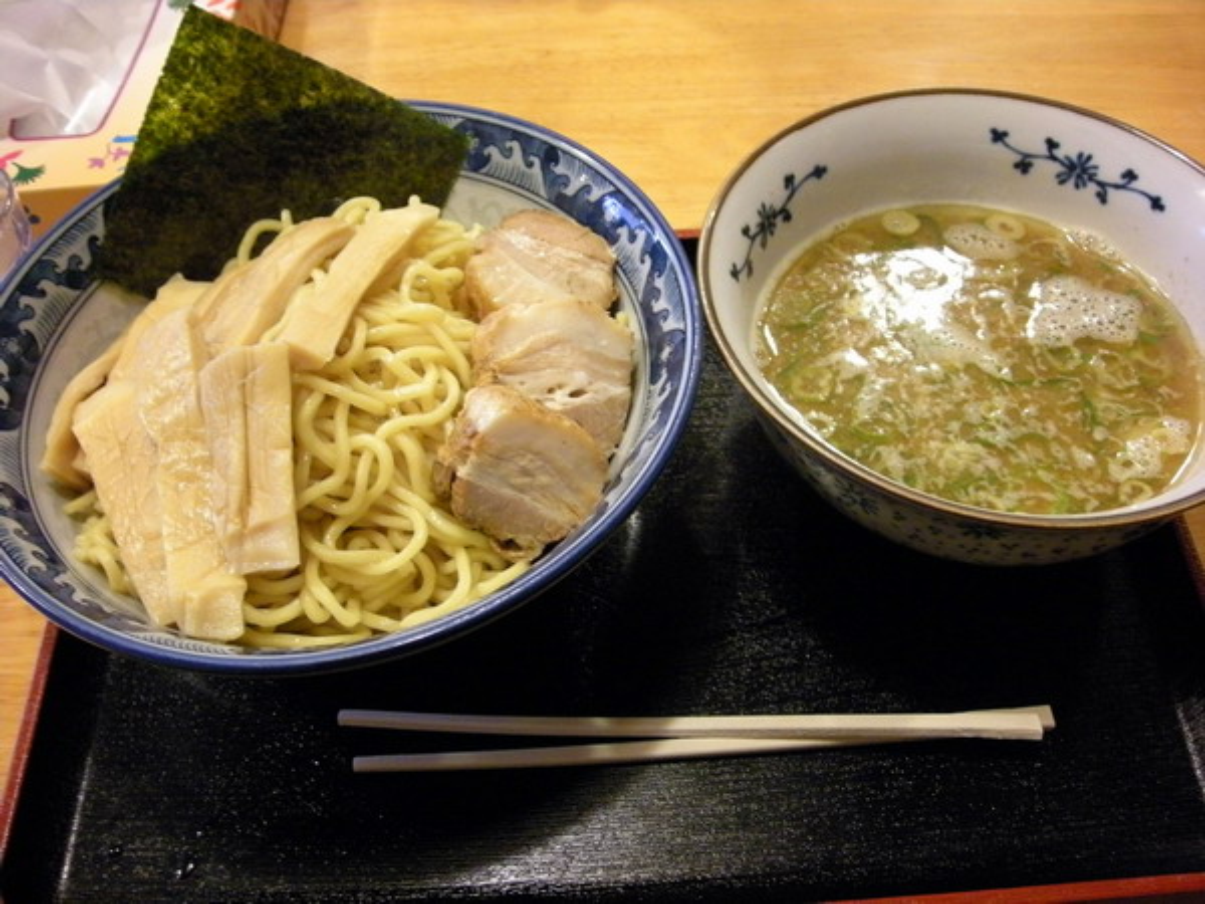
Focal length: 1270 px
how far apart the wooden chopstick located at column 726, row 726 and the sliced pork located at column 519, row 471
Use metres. 0.094 m
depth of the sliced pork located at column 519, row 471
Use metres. 0.373 m
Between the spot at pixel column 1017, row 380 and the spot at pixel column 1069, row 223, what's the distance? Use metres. 0.074 m
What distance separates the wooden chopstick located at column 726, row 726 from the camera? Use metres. 0.364 m
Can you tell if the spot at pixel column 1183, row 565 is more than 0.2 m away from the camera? Yes
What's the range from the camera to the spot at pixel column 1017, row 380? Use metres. 0.397 m
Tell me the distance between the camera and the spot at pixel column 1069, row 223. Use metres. 0.434 m
